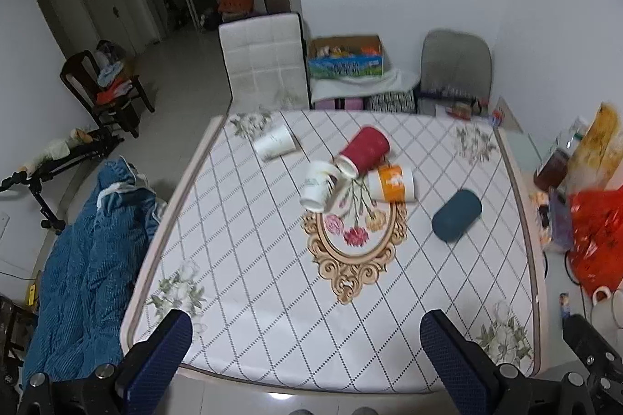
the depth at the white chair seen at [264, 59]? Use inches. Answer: 47.0 in
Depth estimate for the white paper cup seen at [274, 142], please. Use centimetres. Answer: 64.3 cm
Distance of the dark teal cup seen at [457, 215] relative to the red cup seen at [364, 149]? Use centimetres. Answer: 23.9 cm
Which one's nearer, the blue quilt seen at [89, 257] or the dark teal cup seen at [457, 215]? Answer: The dark teal cup
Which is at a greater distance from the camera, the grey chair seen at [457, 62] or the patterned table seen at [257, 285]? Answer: The grey chair
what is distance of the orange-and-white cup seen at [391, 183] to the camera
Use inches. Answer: 20.0 in
